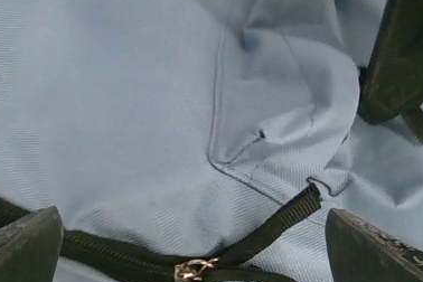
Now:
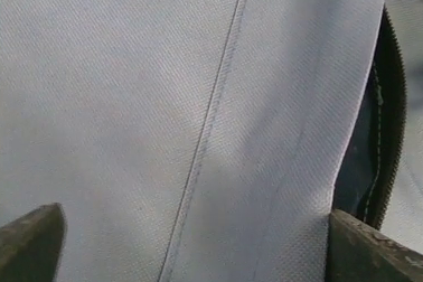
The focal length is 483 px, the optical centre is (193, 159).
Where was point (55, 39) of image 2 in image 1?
out of view
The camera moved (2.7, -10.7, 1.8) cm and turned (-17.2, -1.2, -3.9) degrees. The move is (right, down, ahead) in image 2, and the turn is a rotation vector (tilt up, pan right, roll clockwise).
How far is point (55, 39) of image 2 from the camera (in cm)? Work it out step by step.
Same point in image 1: out of view, so can't triangulate
Estimated depth ≈ 18.9 cm
